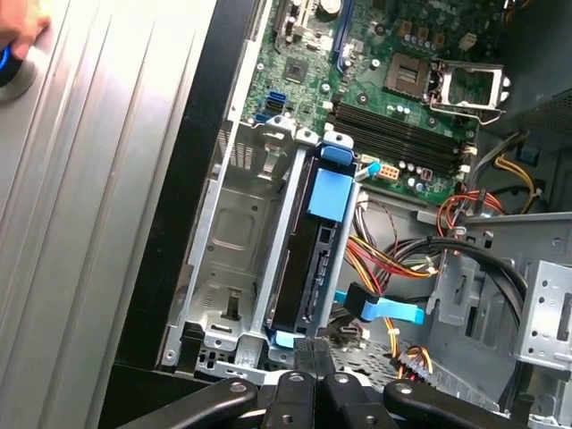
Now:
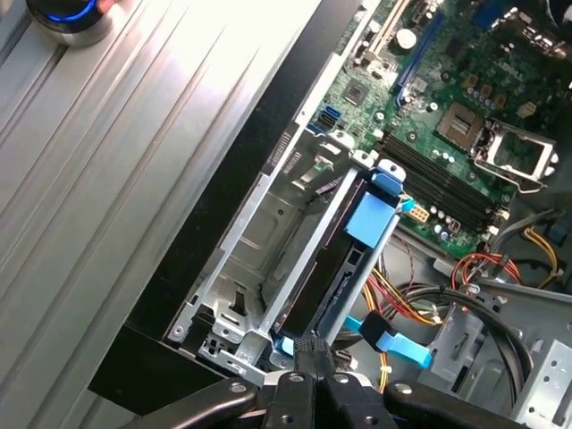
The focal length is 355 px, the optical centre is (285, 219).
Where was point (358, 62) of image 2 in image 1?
[290, 39]
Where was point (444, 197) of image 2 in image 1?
[410, 149]
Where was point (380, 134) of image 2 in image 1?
[329, 105]
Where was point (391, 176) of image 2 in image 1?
[339, 146]
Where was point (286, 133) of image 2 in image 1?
[222, 133]
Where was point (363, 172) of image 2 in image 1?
[311, 150]
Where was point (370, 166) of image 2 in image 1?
[316, 142]
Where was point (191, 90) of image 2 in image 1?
[134, 111]
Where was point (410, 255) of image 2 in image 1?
[389, 215]
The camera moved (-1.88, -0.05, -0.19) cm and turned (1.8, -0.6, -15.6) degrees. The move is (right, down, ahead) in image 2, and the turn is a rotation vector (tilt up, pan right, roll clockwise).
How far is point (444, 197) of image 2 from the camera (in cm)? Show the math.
Match in image 1: (410, 149)
Lens distortion: small
With the camera's turn undone = (410, 149) rotated by (-1.8, 0.6, 15.6) degrees = (426, 197)
Disparity in x = 426 - 444 = -18 px
Pixels from centre = 426 - 285 = 141 px
Depth = (focal length * move right - pixels from centre * move ahead) / disparity = (355 * (-1.88) - 141 * (-0.19)) / (-18) = (-667.4 - (-26.79)) / (-18) = -640.61 / (-18) = 35.6 cm
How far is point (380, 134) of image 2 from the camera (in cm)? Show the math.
Match in image 1: (329, 105)
Lens distortion: small
With the camera's turn undone = (329, 105) rotated by (-1.8, 0.6, 15.6) degrees = (360, 133)
Disparity in x = 360 - 380 = -20 px
Pixels from centre = 360 - 285 = 75 px
Depth = (focal length * move right - pixels from centre * move ahead) / disparity = (355 * (-1.88) - 75 * (-0.19)) / (-20) = (-667.4 - (-14.25)) / (-20) = -653.15 / (-20) = 32.7 cm
